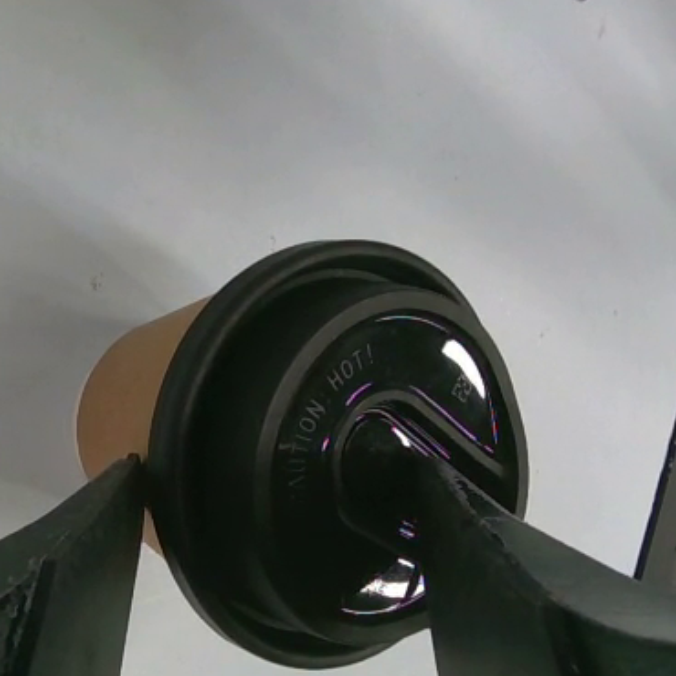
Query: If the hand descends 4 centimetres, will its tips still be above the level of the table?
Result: Yep.
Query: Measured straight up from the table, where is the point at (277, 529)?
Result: 10.1 centimetres.
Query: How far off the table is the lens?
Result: 20.7 centimetres.
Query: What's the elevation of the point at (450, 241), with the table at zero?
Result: 0.0 centimetres.
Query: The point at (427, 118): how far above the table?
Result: 0.0 centimetres.
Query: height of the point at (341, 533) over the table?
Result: 10.1 centimetres.
